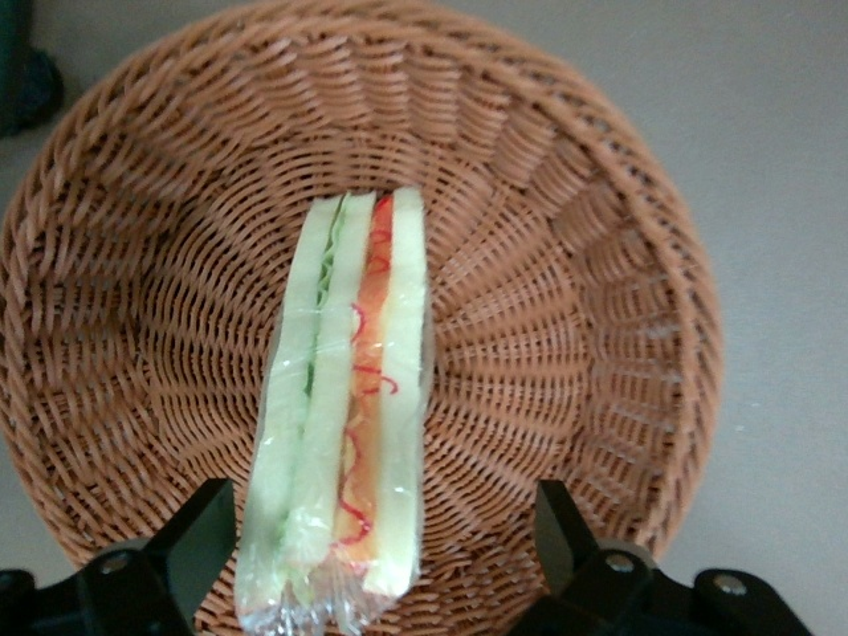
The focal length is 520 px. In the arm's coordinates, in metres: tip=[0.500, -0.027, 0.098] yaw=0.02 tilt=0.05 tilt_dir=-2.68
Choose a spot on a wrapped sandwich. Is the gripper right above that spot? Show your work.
Wrapped sandwich: at (346, 411)
Going straight down, the gripper lands at: (389, 489)
Error right in the picture ≈ -0.012 m
Error up in the picture ≈ 0.027 m
Picture right, in the arm's axes = (cos(yaw), sin(yaw)) = (cos(0.02), sin(0.02)) = (1.000, 0.020)
Picture up, in the arm's axes = (-sin(yaw), cos(yaw)) = (-0.020, 1.000)
Move = error right · picture right + error up · picture up = -0.012 · (1.000, 0.020) + 0.027 · (-0.020, 1.000) = (-0.013, 0.027) m
Target = tip + move = (0.500, -0.027) + (-0.013, 0.027) = (0.487, 0.000) m
Length of the move = √((-0.013)² + 0.027²) = 0.030 m
Lined up (within 0.02 m)? 0.030 ≥ 0.02, so no
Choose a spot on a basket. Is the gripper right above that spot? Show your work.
Basket: at (583, 318)
Going straight down, the gripper lands at: (389, 489)
Error right in the picture ≈ 0.082 m
Error up in the picture ≈ 0.039 m
Picture right, in the arm's axes = (cos(yaw), sin(yaw)) = (cos(0.02), sin(0.02)) = (1.000, 0.020)
Picture up, in the arm's axes = (-sin(yaw), cos(yaw)) = (-0.020, 1.000)
Move = error right · picture right + error up · picture up = 0.082 · (1.000, 0.020) + 0.039 · (-0.020, 1.000) = (0.081, 0.041) m
Target = tip + move = (0.500, -0.027) + (0.081, 0.041) = (0.581, 0.014) m
Length of the move = √(0.081² + 0.041²) = 0.091 m
Lined up (within 0.02 m)? 0.091 ≥ 0.02, so no
